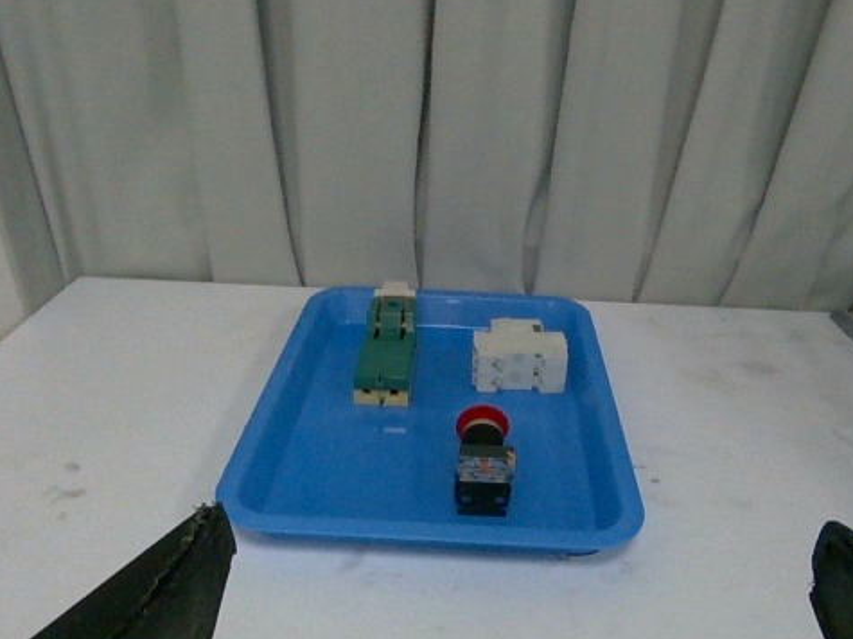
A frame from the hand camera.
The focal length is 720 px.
- How far ahead of the fingertips, in the direction they point, is the button at pixel x=483, y=458?
- about 30.6 centimetres
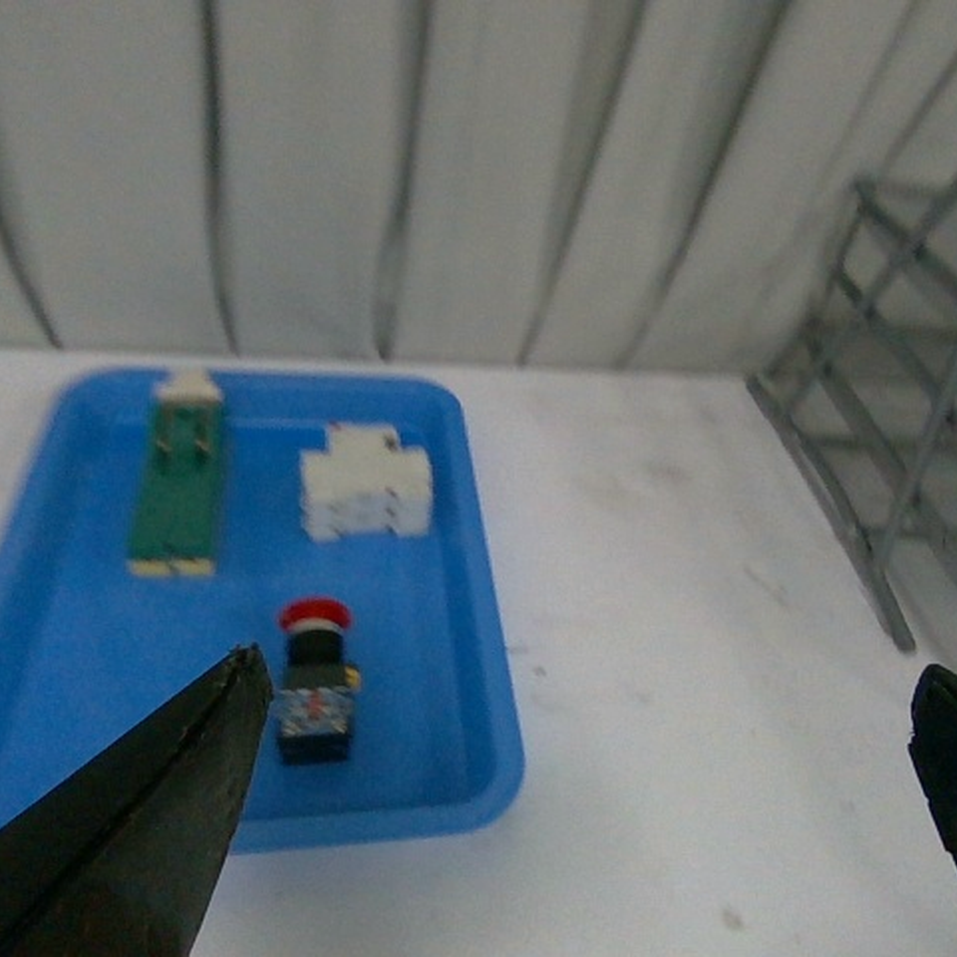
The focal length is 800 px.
- How far ahead of the fingertips, in the direction they point, is the blue tray at pixel x=8, y=680?
- about 21.1 centimetres
